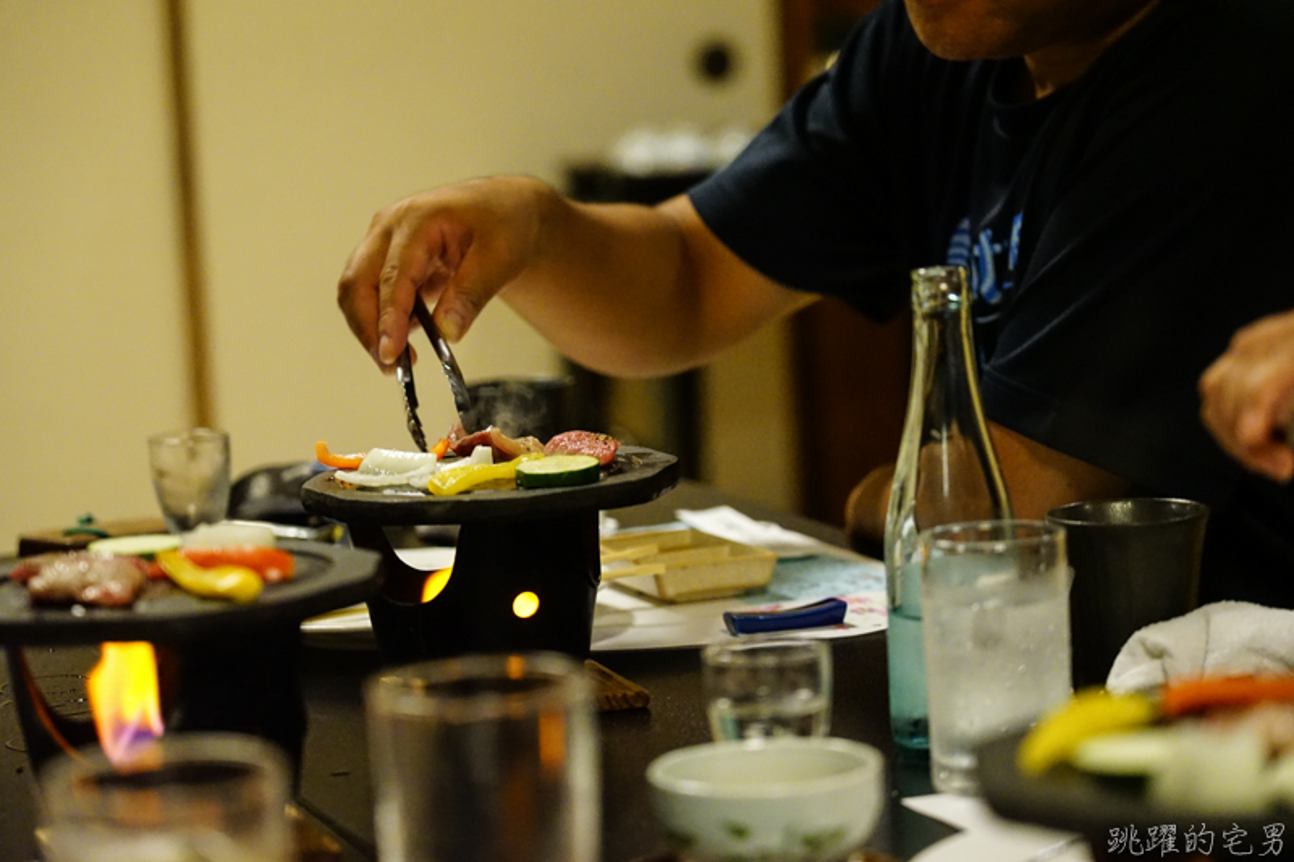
1. For the log: distance between the dark plate at column 498, row 505 and the clear glass bottle at column 934, row 477, in meters?
about 0.24 m
2. Camera distance of the small white bowl at column 769, row 798, in meters?
about 0.88 m
3. For this image, determine the depth of the clear glass bottle at column 934, row 477. Measure in meters.
about 1.18 m
4. Let me know the depth of point column 756, row 591. Measure in meters.
about 1.47 m
5. I'd like the distance from the camera to the glass of ice water at column 990, row 638. Measure in meters.
about 1.01 m
